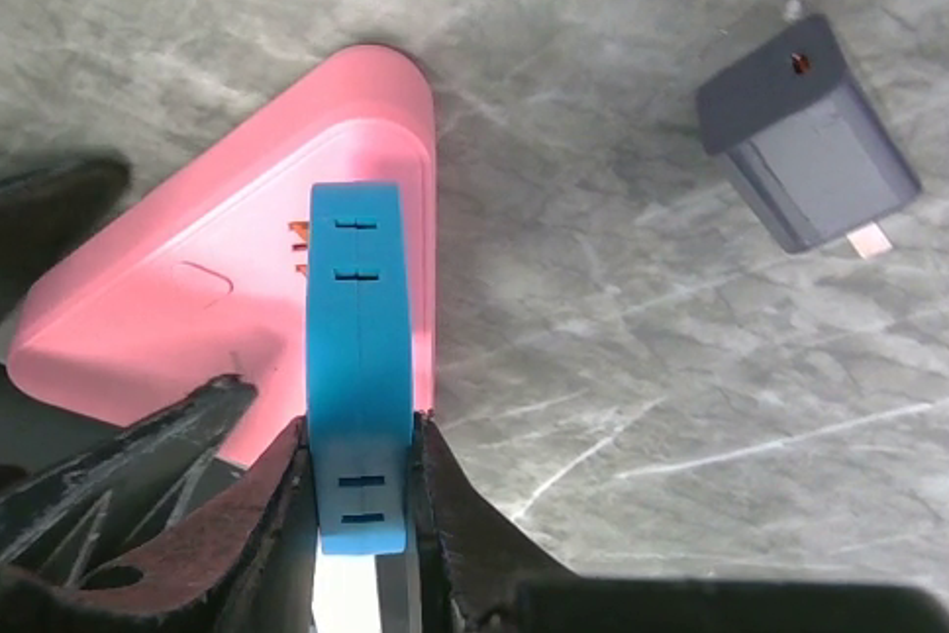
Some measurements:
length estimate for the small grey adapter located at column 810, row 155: 0.05 meters
